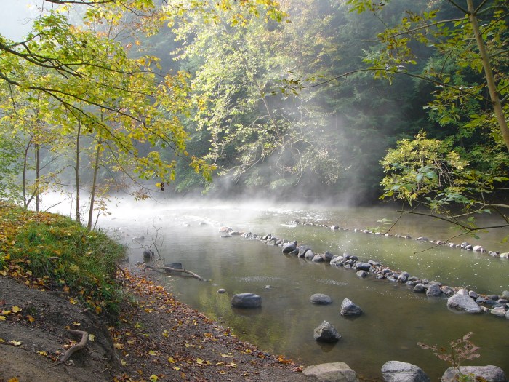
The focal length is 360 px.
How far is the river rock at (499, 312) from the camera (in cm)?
716.8
